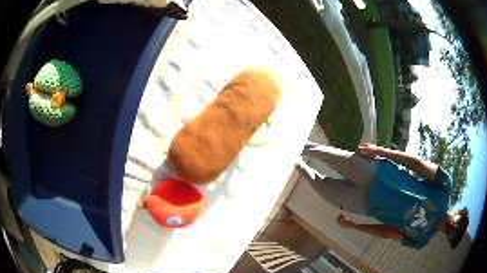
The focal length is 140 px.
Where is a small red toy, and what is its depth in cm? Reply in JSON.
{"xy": [176, 201], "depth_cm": 17.7}
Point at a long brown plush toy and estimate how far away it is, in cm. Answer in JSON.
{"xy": [225, 125], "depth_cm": 16.2}
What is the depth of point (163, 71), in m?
0.169
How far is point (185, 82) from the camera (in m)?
0.190
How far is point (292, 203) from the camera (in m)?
1.711
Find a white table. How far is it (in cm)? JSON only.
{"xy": [252, 203], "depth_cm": 33.3}
